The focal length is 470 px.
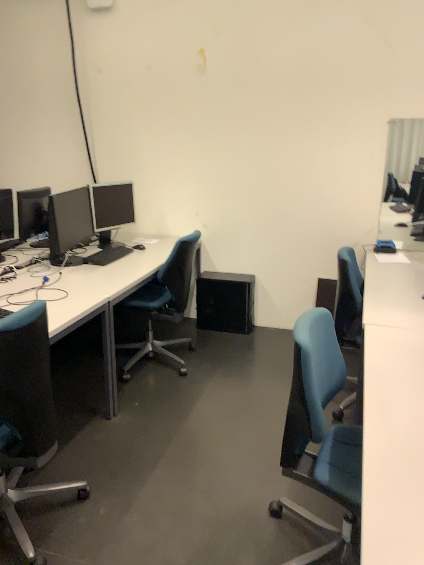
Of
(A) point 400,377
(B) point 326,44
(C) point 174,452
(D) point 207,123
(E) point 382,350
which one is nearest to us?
(A) point 400,377

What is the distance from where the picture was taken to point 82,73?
3.88 meters

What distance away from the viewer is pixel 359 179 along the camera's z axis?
3488mm

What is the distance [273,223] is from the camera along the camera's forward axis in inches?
148

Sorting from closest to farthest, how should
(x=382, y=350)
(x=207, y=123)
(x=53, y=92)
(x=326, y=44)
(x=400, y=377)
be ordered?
(x=400, y=377), (x=382, y=350), (x=326, y=44), (x=207, y=123), (x=53, y=92)

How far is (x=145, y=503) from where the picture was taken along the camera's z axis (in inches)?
80.0

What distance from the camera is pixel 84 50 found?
151 inches

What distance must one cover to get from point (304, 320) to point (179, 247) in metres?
1.54

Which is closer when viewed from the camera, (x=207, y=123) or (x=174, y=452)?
(x=174, y=452)

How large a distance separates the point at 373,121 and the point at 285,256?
119cm

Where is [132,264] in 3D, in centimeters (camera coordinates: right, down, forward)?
(-51, -7, 302)

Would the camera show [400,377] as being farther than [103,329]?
No

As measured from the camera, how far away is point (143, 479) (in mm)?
2170

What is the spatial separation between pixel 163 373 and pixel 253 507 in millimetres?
1328

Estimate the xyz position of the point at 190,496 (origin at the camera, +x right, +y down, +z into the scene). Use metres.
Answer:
(-0.09, 0.97, 2.07)

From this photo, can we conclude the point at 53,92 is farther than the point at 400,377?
Yes

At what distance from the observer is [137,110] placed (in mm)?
3838

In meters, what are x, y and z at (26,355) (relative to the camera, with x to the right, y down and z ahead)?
(-0.65, 0.28, 1.66)

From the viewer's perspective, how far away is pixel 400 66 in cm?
321

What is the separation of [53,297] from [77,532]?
1093 mm

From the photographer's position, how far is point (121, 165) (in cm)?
402

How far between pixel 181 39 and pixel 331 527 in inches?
133

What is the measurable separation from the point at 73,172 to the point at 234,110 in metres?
1.56
